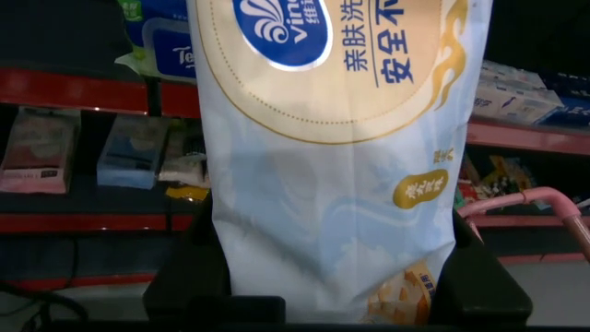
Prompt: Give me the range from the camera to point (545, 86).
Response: 0.506 m

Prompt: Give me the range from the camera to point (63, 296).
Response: 0.971 m

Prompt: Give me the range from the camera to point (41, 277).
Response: 0.905 m

